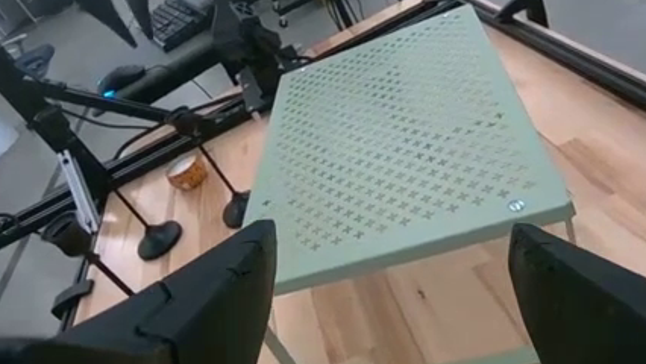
Looking at this photo, is pixel (229, 117) or pixel (505, 222) farther from where the picture was taken?
=> pixel (229, 117)
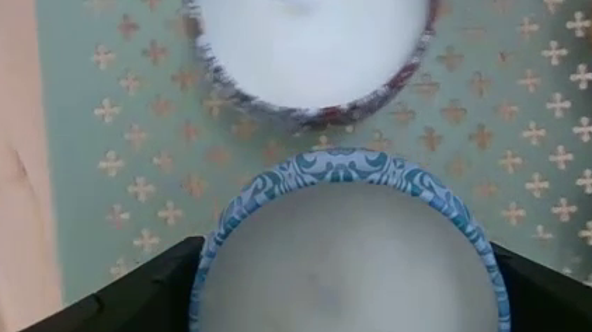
Looking at this photo, is pixel (150, 62) or pixel (337, 327) farther from where the picture was taken?
=> pixel (150, 62)
